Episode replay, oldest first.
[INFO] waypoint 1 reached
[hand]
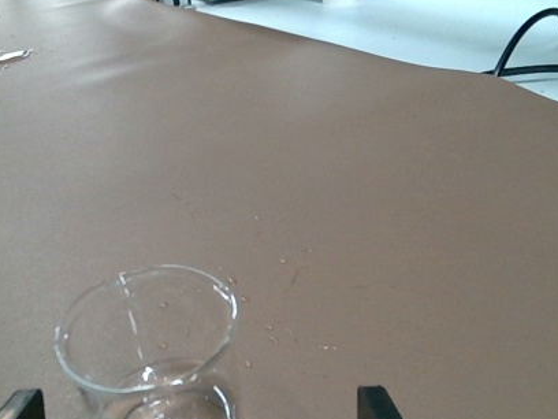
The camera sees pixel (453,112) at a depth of 387 millimeters.
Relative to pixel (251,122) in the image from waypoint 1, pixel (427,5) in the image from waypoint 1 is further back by 339 millimeters.
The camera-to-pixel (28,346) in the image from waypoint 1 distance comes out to 213 millimeters.
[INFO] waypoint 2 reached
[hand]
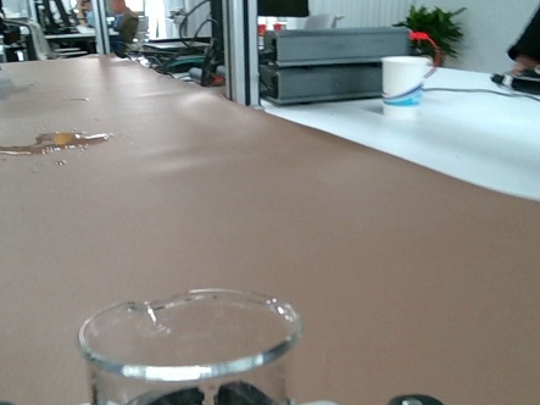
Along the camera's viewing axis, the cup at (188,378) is 100 millimeters out.
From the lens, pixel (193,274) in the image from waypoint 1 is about 248 millimeters away.
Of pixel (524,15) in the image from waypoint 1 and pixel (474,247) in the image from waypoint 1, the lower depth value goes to pixel (474,247) in the image from waypoint 1.
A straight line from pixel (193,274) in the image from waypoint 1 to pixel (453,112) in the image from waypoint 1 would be 238 millimeters long.
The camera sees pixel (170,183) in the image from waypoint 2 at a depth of 447 millimeters.
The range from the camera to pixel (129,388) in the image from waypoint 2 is 97 millimeters.
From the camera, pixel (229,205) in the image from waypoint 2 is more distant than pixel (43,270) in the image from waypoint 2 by 97 millimeters.
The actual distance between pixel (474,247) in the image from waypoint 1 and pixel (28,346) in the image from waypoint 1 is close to 203 millimeters.
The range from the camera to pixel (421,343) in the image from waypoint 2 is 235 millimeters.
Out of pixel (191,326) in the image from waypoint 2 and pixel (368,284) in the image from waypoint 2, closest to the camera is pixel (191,326) in the image from waypoint 2.
